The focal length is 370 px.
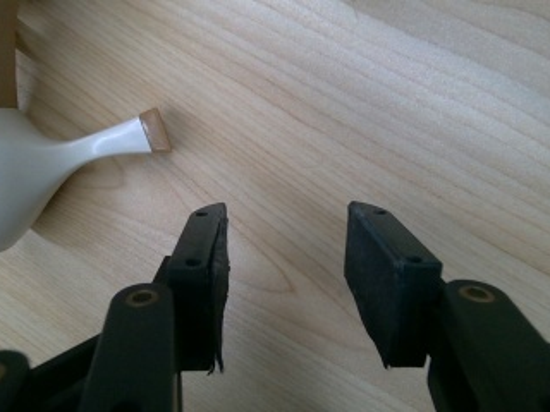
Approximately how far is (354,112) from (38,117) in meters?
0.122

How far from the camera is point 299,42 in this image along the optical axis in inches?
5.38

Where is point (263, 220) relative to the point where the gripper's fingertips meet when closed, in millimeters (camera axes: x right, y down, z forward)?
(-8, -1, 27)

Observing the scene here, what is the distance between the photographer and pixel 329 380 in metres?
0.141

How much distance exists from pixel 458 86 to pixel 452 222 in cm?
4.8

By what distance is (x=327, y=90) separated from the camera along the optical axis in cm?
13.7

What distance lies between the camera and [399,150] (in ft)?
0.448

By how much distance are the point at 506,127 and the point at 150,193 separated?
0.430 feet

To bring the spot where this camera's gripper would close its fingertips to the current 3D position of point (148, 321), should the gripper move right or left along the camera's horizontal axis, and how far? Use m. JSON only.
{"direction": "left", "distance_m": 0.025}

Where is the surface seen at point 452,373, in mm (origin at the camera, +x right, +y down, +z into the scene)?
(30, 28, 65)

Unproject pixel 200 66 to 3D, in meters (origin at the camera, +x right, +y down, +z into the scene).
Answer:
(-0.028, -0.052, 0.138)

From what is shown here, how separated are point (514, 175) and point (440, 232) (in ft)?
0.105

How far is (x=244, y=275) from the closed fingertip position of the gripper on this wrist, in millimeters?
37

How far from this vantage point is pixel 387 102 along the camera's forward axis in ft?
0.446

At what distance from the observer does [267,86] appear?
0.451 feet

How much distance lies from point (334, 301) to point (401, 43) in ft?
0.316

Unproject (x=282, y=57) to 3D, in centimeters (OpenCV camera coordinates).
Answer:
(0.3, -5.5, 13.7)

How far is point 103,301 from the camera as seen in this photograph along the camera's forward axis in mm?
143

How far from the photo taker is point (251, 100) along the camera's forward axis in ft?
0.453

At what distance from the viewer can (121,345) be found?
0.184 ft

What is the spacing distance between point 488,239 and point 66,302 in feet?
0.530

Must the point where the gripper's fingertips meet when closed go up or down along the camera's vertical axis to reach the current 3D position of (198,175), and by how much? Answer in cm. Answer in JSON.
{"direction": "up", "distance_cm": 1.8}
